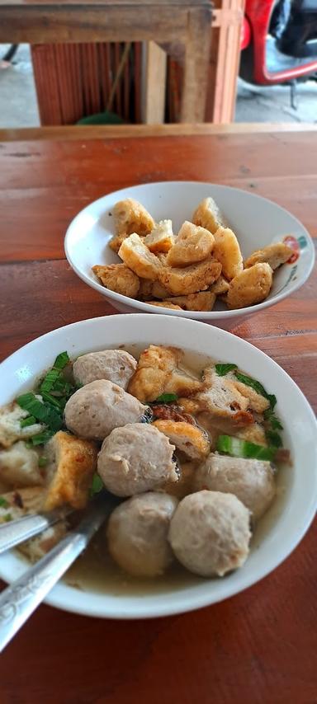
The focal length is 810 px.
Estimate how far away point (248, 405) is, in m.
0.432
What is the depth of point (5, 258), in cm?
59.7
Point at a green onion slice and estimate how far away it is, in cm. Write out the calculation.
Location: (244, 448)
Edges: (217, 443), (274, 455)
Apparent span = √((274 - 217)² + (455 - 443)²) = 58 px
Real span ≈ 3.0 cm
Depth = focal length · real span / apparent span = 810 · 3.0 / 58 = 41.9 cm
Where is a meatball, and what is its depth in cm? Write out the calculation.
Location: (142, 533)
Edges: (135, 575), (149, 491)
Apparent span = √((149 - 135)² + (575 - 491)²) = 85 px
Real span ≈ 3.8 cm
Depth = focal length · real span / apparent span = 810 · 3.8 / 85 = 36.2 cm
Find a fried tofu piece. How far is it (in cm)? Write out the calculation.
Location: (69, 470)
Edges: (66, 503), (73, 435)
Apparent span = √((73 - 66)² + (503 - 435)²) = 68 px
Real span ≈ 3.3 cm
Depth = focal length · real span / apparent span = 810 · 3.3 / 68 = 39.3 cm
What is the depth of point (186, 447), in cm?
41.3
